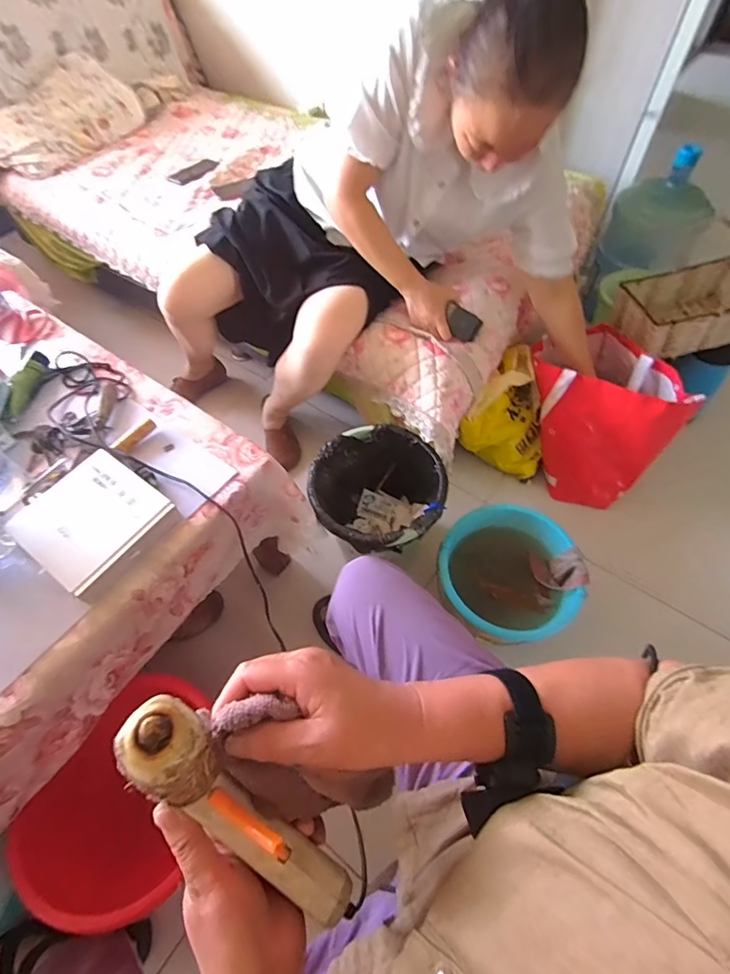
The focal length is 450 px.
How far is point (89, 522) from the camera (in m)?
0.612
